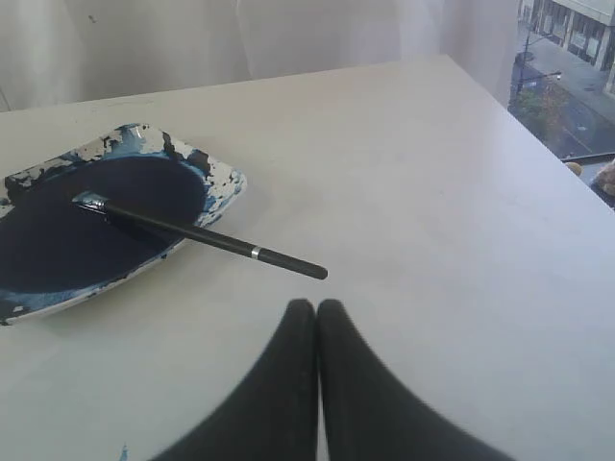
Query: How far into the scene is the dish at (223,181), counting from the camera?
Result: Approximately 455 mm
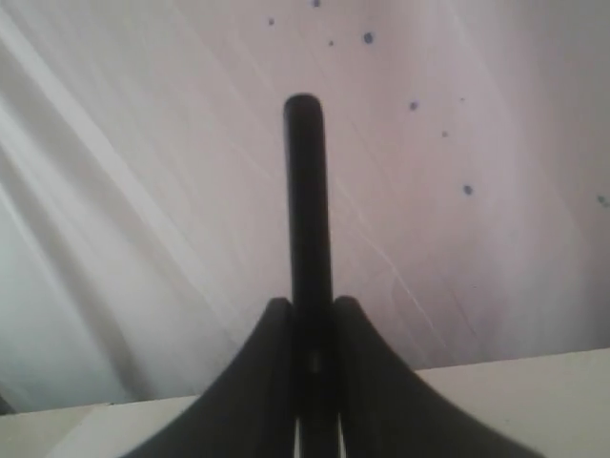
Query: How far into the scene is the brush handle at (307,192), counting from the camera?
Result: Approximately 101 mm
